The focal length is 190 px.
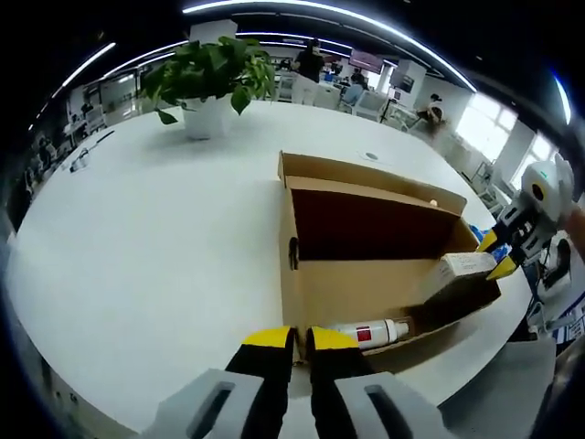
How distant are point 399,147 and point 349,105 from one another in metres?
2.15

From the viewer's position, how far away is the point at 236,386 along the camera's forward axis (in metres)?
0.05

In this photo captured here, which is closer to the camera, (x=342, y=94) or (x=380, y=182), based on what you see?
(x=380, y=182)

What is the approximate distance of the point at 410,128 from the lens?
2.15 m

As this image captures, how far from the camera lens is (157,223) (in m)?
0.23

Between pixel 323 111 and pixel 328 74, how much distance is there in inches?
183.21

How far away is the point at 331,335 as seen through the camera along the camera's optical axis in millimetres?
96

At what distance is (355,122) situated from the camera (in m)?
0.78

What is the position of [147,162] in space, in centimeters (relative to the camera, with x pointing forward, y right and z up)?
(33.2, -37.8, 18.7)

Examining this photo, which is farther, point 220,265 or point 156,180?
point 156,180

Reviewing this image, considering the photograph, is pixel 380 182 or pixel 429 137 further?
pixel 429 137

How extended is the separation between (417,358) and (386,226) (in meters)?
0.18

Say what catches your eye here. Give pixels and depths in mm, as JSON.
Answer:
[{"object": "white table", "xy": [137, 229], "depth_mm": 221}]

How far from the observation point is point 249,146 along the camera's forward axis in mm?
420

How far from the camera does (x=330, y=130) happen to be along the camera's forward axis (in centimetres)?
60.3

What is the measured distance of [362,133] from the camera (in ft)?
2.17

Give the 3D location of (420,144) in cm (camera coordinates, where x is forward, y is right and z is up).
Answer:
(86.4, 68.4, 53.9)

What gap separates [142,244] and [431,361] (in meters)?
0.43
